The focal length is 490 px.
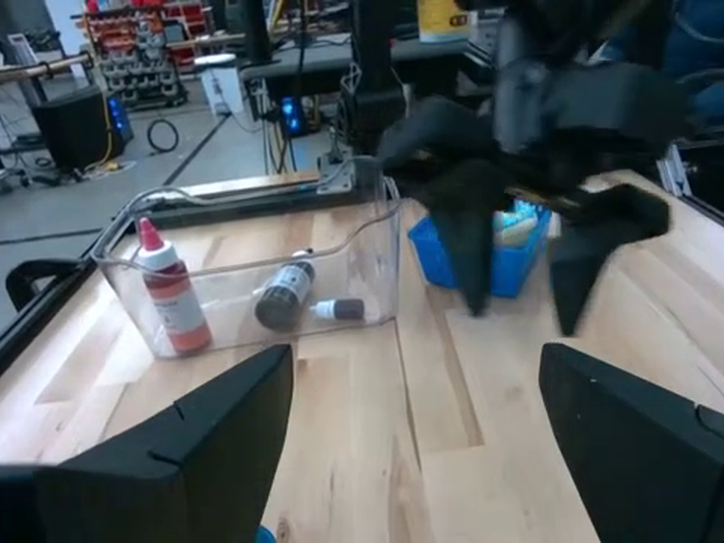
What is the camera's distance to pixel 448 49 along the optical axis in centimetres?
93.0

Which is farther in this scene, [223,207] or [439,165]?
[223,207]

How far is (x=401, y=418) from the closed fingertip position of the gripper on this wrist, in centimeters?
24.5

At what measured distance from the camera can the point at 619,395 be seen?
77 mm

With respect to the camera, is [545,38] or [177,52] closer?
[545,38]

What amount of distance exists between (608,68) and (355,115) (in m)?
0.41

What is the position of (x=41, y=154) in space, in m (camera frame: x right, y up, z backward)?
(-2.665, 0.972, -4.111)

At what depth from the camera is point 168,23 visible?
4.86 m

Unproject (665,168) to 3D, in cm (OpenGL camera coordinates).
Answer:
(38.5, 13.1, -60.5)

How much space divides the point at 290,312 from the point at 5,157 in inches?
184.25

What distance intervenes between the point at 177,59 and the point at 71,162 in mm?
1846

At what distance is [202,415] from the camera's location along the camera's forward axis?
71mm

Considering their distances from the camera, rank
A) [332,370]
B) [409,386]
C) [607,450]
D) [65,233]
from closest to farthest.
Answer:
[607,450], [409,386], [332,370], [65,233]

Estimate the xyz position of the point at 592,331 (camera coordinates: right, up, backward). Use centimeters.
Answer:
(18.8, -4.9, -39.2)

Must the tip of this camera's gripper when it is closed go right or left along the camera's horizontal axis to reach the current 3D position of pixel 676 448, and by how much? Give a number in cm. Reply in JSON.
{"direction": "right", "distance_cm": 3.0}

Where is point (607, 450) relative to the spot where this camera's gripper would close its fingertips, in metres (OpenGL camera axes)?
(0.028, -0.010, 0.029)

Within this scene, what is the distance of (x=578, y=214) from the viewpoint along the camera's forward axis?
0.986 feet

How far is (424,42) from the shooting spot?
97.5 cm

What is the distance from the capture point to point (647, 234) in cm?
29.2

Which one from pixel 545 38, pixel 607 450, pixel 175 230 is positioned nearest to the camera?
pixel 607 450

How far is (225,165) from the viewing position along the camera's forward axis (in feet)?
12.39

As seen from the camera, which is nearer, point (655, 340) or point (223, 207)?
point (655, 340)

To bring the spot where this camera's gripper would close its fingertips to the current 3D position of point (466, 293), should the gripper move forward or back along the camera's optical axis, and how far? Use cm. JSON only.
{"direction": "forward", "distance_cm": 15.3}

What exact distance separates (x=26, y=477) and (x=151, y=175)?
4.15m

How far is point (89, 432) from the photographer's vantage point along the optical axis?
368 millimetres

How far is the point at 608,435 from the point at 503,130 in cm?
22.8

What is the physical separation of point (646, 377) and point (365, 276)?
8.84 inches
